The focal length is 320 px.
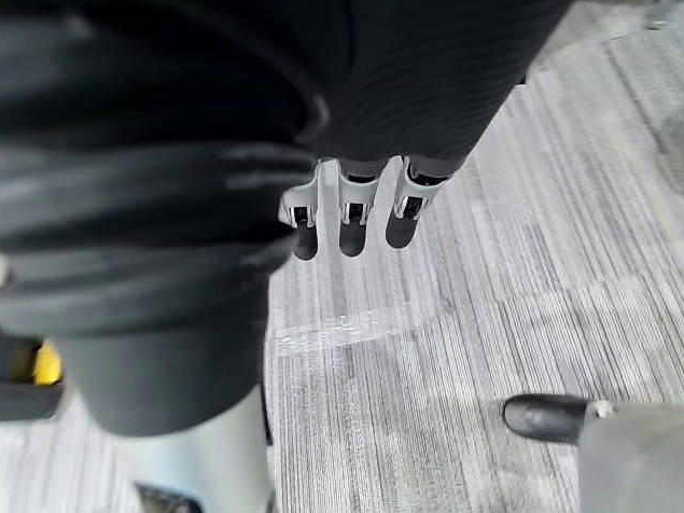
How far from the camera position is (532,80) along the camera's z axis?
68.6cm

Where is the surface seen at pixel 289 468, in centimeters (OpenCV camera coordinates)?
(-9.3, 37.1, 55.4)

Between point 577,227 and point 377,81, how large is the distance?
0.63 metres

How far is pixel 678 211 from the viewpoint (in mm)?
517

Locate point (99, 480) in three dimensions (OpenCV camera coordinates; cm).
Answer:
(-52.7, 48.6, 66.8)

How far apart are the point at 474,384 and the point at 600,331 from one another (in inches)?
7.98

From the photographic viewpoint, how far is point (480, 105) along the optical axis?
0.07 m

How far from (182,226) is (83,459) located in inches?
38.96

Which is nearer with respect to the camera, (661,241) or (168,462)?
(168,462)

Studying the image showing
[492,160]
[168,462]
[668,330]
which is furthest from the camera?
[492,160]

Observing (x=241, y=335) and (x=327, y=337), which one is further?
(x=327, y=337)

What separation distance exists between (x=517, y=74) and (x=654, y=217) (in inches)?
25.65

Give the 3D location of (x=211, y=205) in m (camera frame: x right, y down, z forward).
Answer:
(-0.020, -0.008, 0.049)

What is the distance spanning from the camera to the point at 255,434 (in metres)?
0.07

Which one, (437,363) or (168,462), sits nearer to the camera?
(168,462)

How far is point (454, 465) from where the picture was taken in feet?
1.61

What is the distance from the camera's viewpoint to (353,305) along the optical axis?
61.9cm

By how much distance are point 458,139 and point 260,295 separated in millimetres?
63

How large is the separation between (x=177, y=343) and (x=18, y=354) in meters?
0.97

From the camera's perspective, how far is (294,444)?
56.5cm

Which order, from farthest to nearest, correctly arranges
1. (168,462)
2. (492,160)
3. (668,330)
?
1. (492,160)
2. (668,330)
3. (168,462)

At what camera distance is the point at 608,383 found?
0.47 meters

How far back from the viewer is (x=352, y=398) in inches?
22.12
